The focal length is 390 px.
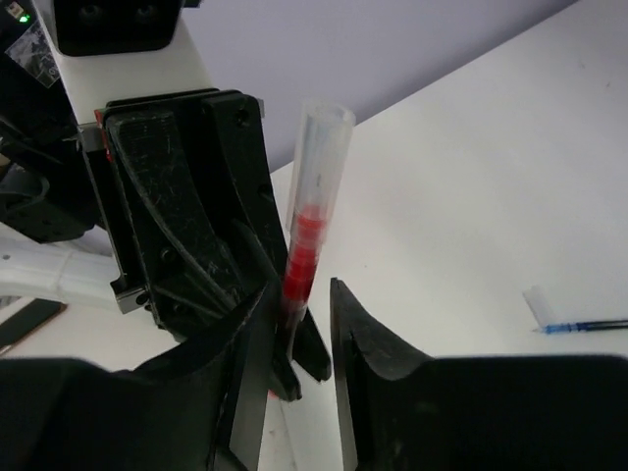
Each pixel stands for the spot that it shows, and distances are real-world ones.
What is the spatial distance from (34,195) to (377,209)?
41.0cm

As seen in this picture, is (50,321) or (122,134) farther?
(50,321)

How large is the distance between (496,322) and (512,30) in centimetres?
51.4

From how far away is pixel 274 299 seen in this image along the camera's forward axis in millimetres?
140

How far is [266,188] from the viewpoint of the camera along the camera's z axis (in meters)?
0.169

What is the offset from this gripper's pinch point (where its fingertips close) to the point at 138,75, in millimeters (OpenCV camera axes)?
(-64, -83, 1)

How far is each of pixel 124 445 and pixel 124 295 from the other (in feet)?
0.510

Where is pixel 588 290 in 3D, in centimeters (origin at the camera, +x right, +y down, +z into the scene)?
(27.9, 5.4, 39.3)

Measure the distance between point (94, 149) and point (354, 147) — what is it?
0.525 meters

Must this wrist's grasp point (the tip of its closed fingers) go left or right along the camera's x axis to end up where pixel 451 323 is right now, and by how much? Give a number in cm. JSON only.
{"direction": "right", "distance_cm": 15.6}

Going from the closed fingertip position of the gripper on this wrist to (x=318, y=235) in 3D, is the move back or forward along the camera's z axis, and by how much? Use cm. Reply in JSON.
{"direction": "back", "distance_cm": 3.5}

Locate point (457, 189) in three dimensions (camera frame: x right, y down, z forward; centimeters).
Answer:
(19.0, -6.5, 51.8)

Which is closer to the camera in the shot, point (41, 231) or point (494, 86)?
point (41, 231)

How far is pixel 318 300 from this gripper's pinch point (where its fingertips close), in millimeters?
367

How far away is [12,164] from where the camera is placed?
25.2 centimetres

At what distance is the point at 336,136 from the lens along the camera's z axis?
0.091 meters

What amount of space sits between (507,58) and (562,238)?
339 mm

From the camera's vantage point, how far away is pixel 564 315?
0.390m

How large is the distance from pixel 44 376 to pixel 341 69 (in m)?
0.644

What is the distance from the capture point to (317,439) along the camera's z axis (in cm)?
41.8

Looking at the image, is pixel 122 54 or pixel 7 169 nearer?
pixel 122 54

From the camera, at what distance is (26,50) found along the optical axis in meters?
0.176

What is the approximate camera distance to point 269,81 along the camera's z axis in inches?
23.32

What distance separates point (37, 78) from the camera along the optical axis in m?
0.183

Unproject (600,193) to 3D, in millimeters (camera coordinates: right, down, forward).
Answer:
(327, -51, 441)

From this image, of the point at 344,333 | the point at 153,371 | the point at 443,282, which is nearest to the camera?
the point at 153,371

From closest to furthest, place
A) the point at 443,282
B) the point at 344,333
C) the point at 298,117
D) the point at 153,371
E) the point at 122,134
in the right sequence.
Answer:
the point at 153,371
the point at 344,333
the point at 122,134
the point at 443,282
the point at 298,117
